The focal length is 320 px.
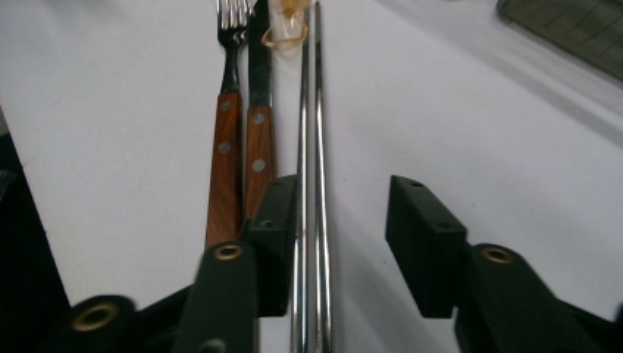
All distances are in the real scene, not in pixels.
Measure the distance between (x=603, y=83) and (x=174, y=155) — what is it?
0.218 m

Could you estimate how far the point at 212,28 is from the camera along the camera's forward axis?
213mm

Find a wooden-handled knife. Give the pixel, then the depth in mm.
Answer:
(257, 158), 149 mm

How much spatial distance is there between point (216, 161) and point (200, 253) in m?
0.043

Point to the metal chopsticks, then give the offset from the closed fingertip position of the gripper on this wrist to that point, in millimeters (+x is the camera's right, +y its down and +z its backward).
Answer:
[304,147], offset (-12, -23, -47)

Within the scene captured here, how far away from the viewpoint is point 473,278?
63 millimetres

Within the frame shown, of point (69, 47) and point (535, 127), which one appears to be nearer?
point (535, 127)

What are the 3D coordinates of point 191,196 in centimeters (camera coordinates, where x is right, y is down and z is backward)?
(-5.8, 0.9, -15.6)

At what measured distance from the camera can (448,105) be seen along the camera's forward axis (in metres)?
0.161

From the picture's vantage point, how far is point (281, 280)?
73 millimetres

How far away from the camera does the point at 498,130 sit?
0.493ft

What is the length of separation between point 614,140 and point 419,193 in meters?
0.119

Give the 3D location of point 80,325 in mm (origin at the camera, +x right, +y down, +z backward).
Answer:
(-39, 25, -54)

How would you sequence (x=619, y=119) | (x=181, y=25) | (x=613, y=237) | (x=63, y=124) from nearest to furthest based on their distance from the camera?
(x=613, y=237) → (x=619, y=119) → (x=63, y=124) → (x=181, y=25)

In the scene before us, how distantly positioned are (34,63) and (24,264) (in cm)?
14.9

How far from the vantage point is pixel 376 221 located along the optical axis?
0.138 m

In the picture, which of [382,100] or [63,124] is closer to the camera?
[382,100]

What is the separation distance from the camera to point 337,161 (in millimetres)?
154

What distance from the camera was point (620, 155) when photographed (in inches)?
5.41
